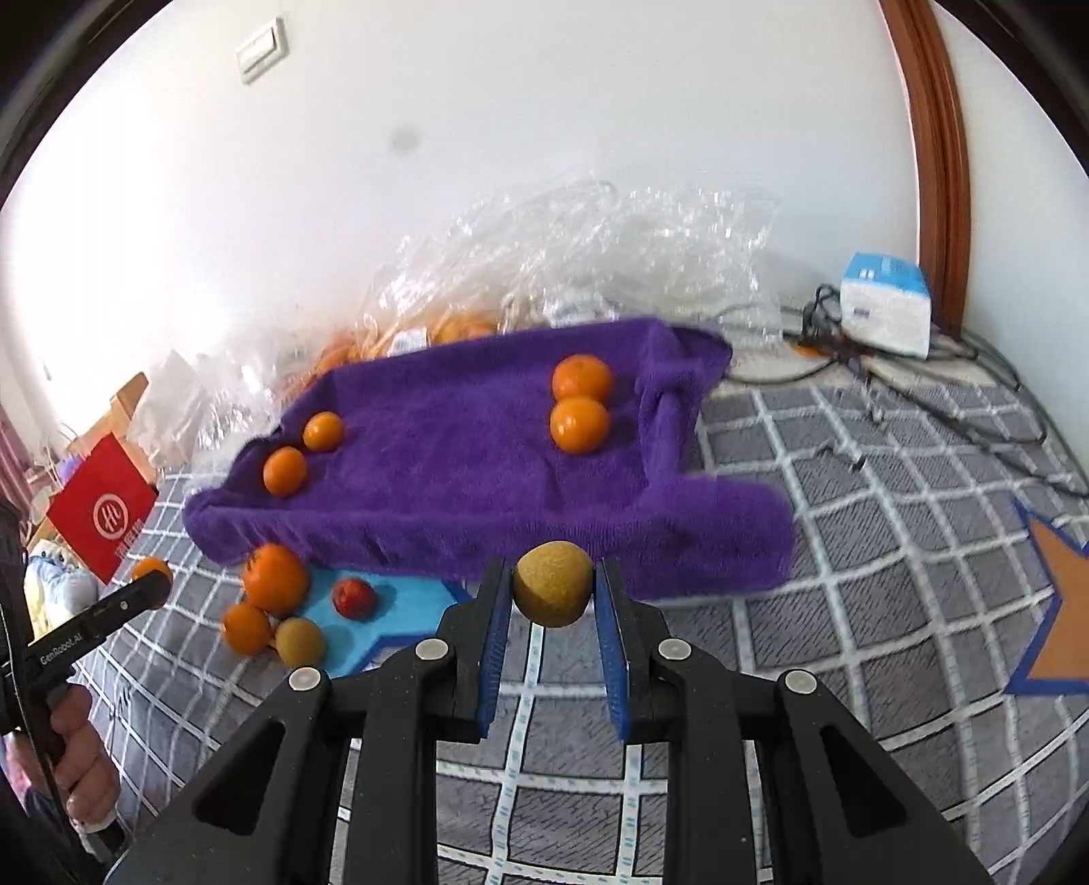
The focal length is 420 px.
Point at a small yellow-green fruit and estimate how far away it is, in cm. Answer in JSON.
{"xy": [553, 576], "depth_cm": 11.0}
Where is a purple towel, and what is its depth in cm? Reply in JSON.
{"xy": [448, 471], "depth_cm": 26.2}
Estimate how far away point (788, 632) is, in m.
0.14
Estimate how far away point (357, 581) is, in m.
0.19
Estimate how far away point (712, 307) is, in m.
0.35
